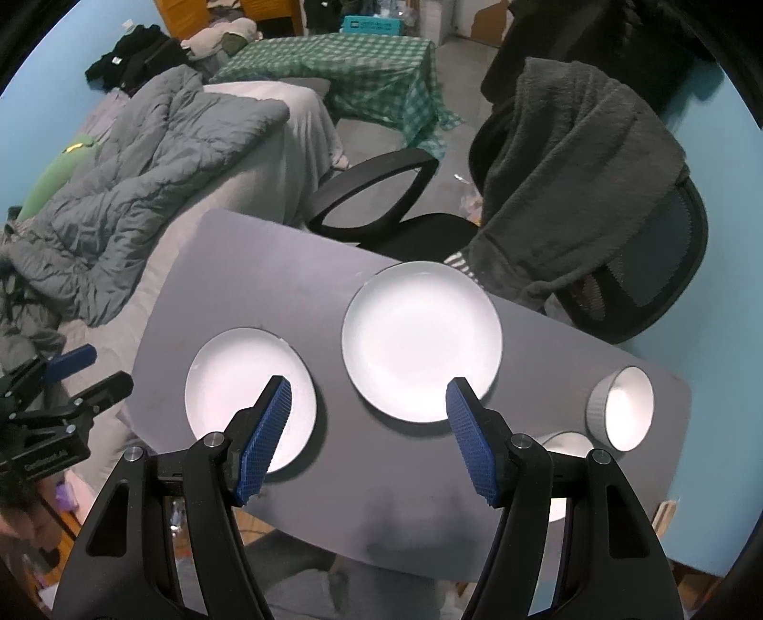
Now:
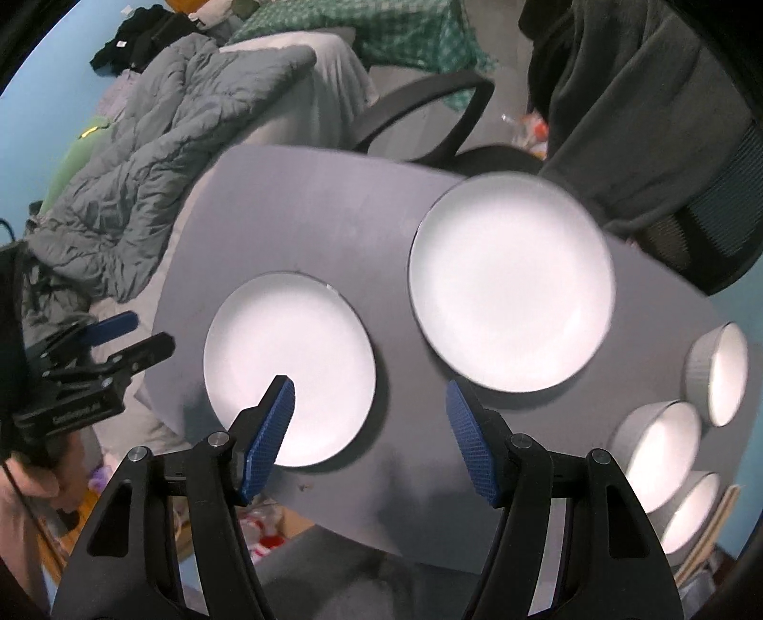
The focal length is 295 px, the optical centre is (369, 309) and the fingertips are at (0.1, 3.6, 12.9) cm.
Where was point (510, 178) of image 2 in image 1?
[424, 264]
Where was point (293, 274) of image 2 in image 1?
[256, 329]
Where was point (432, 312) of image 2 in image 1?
[358, 364]
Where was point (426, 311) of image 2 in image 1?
[353, 364]
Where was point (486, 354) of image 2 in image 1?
[400, 395]
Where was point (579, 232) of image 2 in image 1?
[477, 304]
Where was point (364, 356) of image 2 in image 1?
[308, 394]
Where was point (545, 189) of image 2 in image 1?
[452, 272]
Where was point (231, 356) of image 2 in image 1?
[208, 385]
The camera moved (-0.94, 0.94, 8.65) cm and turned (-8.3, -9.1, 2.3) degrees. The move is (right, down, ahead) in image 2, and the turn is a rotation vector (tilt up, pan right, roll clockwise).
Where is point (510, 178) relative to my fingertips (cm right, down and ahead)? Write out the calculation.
Match in image 1: (424, 264)
Lens distortion: too large to triangulate
Depth ~ 19.9 cm
Right of the camera ~ 11.2 cm
Down from the camera ~ -10.4 cm
From the fingertips = (right, down, depth) - fingertips = (11.2, -10.4, 19.9) - (0.1, 3.6, 12.9) = (11.1, -14.0, 7.0) cm
Between the fingers? no
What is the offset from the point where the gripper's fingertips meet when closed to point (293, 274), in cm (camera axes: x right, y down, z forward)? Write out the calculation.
Match in image 1: (256, 329)
Lens distortion: too large to triangulate
Depth ~ 24.0 cm
Right of the camera ~ -6.4 cm
Down from the camera ~ -2.9 cm
From the fingertips = (right, down, depth) - fingertips = (-6.4, -2.9, 24.0) - (0.1, 3.6, 12.9) = (-6.5, -6.5, 11.1) cm
Between the fingers? no
